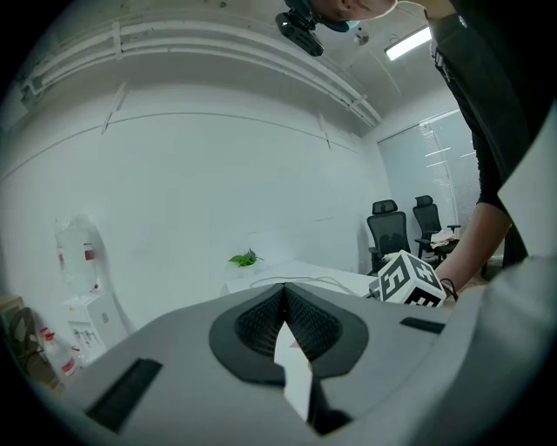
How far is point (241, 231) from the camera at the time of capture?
97.4cm

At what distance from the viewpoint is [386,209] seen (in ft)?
5.14

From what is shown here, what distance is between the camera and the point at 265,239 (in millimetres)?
1060

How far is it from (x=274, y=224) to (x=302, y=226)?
30.5 cm

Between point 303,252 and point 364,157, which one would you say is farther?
point 364,157

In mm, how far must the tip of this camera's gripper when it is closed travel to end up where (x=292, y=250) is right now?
1099

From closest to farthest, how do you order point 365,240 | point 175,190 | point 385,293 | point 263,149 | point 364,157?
point 385,293 < point 175,190 < point 263,149 < point 365,240 < point 364,157

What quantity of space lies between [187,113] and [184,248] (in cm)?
114.6

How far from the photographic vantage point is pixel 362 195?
2.02 meters

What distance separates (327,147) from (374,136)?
64.27 inches

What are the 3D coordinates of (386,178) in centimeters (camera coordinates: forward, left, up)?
(220.1, -217.9, 90.9)

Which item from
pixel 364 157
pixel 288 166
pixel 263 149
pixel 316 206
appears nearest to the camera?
pixel 263 149

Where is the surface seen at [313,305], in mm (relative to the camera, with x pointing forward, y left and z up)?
(74, -21, -53)

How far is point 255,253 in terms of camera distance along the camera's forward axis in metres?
1.00

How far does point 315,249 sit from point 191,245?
111.0 cm

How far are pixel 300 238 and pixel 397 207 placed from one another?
147.9 centimetres

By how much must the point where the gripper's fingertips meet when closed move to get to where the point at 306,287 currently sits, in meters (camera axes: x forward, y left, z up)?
(-0.011, -0.013, 0.001)

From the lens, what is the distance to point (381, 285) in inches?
6.14

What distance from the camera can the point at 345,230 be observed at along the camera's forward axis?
64.45 inches

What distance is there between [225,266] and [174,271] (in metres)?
0.36

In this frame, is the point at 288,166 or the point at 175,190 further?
the point at 288,166

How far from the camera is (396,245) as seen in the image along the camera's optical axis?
57.15 inches

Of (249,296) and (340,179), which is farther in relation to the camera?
(340,179)

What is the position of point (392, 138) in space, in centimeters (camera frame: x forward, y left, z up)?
(191.7, -225.1, 168.9)

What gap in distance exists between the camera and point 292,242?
1.20 meters

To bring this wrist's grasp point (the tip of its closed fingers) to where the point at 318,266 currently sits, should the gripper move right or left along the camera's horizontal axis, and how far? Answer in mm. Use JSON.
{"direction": "right", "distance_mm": 259}

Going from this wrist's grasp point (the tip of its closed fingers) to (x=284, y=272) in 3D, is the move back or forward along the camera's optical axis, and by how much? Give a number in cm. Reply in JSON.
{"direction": "forward", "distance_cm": 79.4}
